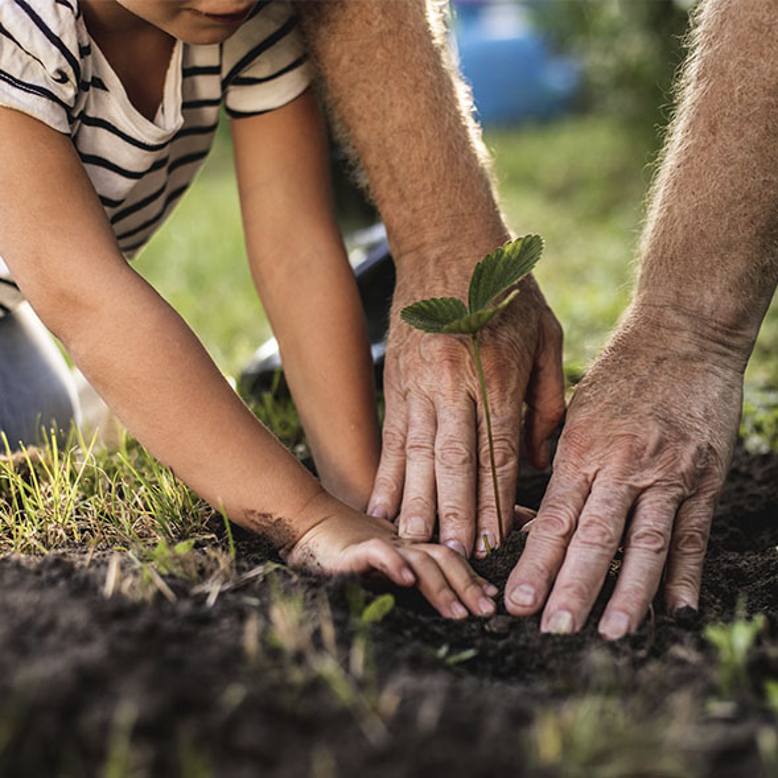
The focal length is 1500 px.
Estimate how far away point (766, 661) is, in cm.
65.6
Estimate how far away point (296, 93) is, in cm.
96.7
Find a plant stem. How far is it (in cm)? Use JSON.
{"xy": [489, 431], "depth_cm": 81.8}
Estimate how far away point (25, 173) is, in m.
0.794
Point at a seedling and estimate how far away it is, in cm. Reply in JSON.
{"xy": [480, 315], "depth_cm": 75.9}
